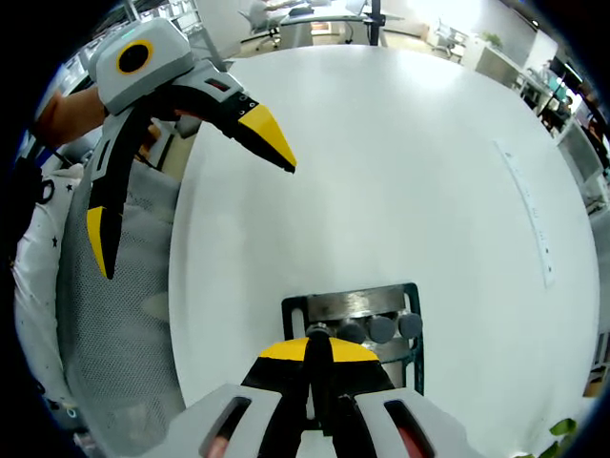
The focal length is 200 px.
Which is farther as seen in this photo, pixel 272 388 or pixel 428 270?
pixel 428 270

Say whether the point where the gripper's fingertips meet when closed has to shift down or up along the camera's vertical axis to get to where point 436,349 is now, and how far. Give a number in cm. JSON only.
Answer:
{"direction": "down", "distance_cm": 5.6}

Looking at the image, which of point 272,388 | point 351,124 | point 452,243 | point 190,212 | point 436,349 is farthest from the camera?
point 351,124

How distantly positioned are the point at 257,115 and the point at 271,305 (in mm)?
173

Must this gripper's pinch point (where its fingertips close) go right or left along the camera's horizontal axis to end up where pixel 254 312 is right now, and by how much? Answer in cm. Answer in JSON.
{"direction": "left", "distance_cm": 6.8}

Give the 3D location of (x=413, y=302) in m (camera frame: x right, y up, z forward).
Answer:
(0.101, -0.062, 0.183)

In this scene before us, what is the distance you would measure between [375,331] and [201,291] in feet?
0.634

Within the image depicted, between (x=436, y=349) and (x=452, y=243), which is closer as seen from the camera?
(x=436, y=349)

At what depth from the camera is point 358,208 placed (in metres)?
0.223

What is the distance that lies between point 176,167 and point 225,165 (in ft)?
4.727

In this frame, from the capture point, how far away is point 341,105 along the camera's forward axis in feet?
0.925

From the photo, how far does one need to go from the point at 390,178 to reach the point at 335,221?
9.2 centimetres

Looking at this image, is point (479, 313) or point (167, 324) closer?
point (479, 313)

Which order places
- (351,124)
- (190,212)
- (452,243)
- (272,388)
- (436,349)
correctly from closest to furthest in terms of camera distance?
(272,388), (436,349), (452,243), (190,212), (351,124)

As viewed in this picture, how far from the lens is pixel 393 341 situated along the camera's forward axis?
5.46 inches

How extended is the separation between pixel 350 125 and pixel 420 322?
274 mm

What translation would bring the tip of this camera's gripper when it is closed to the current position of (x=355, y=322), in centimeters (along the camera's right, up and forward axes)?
(2.6, 0.3, 1.2)

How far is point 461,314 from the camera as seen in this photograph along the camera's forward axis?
17.7cm

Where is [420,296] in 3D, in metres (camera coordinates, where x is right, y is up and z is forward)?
(0.113, -0.058, 0.189)

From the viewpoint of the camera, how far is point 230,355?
184mm

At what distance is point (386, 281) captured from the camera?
198 millimetres

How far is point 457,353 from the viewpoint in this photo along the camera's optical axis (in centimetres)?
16.4

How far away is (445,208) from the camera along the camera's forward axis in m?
0.216

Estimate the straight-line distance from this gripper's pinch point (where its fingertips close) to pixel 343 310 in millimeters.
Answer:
31

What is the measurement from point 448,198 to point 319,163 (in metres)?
0.176

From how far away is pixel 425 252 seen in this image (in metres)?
0.202

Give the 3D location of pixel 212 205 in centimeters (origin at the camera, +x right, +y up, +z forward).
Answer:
(-13.5, 4.8, 24.1)
